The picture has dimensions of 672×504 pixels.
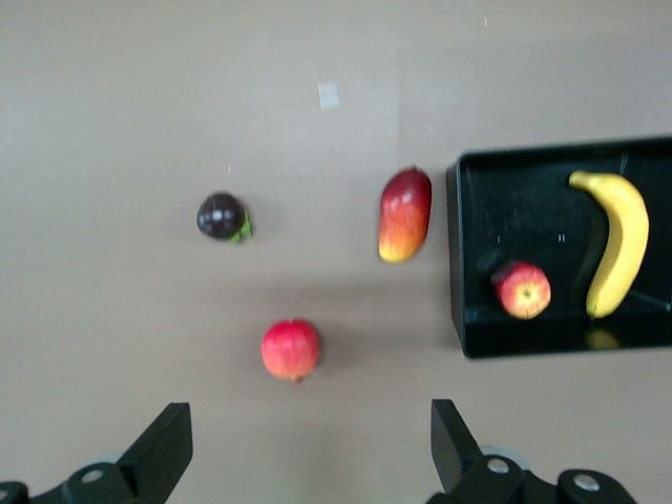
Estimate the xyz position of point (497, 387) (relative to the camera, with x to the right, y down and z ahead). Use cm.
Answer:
(22.9, 19.1, 58.8)

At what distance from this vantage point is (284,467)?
2.052ft

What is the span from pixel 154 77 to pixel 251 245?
0.832 ft

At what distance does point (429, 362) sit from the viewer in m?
0.585

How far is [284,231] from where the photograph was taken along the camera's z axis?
558 mm

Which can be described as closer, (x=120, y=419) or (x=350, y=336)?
(x=350, y=336)

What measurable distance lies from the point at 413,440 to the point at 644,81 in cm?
57.6

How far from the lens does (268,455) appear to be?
623 millimetres

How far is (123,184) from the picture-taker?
55.8 cm

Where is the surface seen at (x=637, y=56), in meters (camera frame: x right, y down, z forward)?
(0.373, -0.250, 0.505)

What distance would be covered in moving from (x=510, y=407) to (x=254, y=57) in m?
0.603

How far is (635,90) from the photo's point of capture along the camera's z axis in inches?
20.16

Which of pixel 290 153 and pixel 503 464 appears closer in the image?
pixel 503 464

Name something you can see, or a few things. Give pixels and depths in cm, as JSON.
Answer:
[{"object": "box", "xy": [459, 263], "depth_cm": 47.0}]

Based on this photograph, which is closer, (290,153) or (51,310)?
(290,153)

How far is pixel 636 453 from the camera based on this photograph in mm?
596

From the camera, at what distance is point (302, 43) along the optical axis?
516 millimetres

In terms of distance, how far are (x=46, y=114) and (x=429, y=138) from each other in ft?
1.692
